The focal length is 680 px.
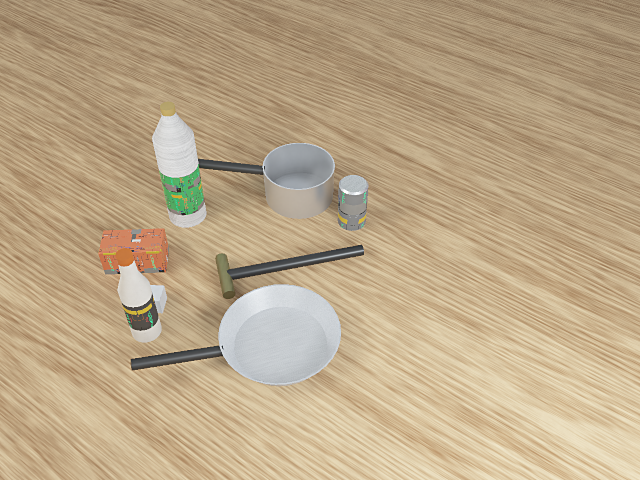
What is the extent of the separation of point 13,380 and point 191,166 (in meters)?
0.557

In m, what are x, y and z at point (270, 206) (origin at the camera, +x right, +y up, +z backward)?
(-0.119, 0.080, -1.637)

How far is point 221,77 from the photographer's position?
2.024m

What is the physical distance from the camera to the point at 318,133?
6.042ft

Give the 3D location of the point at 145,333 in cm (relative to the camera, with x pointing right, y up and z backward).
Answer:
(-34.6, -18.5, -135.1)

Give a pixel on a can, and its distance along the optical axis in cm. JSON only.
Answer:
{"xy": [352, 202], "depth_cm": 151.8}

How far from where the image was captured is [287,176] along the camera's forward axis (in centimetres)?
171.4

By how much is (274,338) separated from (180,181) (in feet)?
1.336

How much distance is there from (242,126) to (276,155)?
25.1cm

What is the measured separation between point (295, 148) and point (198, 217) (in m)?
0.293

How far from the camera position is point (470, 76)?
6.674ft

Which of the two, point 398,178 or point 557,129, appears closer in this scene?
point 398,178

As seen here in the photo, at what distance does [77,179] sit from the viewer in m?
1.708

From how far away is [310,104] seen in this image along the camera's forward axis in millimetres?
1933

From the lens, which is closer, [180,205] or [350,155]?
[180,205]

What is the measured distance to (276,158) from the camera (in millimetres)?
1664

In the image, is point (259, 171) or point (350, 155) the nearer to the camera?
point (259, 171)

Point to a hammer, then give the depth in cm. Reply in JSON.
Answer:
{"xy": [277, 266], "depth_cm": 148.4}

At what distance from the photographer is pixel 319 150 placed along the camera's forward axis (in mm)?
1655
